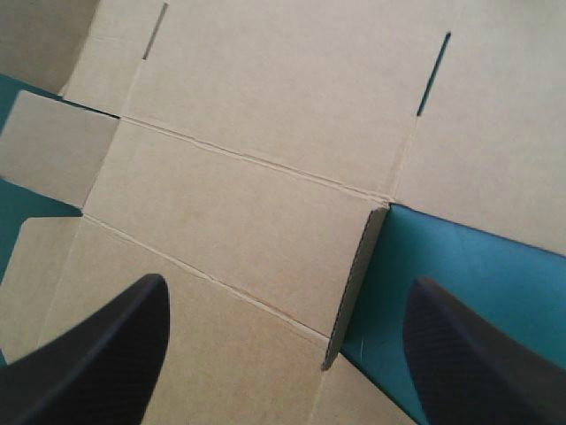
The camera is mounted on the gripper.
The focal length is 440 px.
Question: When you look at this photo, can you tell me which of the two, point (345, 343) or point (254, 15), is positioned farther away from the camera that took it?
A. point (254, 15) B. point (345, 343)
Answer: A.

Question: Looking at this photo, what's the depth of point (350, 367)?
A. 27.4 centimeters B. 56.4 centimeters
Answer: A.

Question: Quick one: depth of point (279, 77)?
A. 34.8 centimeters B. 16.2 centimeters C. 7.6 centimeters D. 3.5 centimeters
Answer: A.

